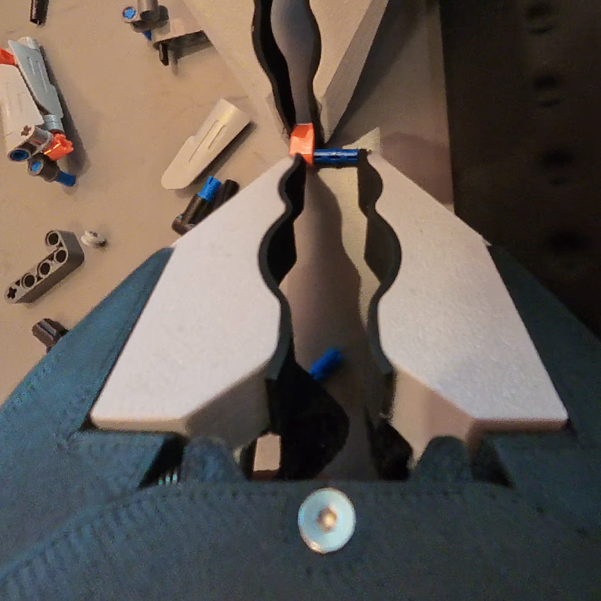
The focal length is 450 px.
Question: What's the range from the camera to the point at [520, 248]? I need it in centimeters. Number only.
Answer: 11.4

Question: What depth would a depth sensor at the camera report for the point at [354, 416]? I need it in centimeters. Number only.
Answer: 14.9

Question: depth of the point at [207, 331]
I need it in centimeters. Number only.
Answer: 8.0

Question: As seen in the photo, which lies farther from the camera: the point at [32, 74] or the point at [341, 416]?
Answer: point at [32, 74]

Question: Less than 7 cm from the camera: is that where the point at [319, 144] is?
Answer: No.

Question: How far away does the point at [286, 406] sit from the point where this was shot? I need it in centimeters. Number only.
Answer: 15.5

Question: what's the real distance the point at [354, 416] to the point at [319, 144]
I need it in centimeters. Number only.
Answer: 8.9

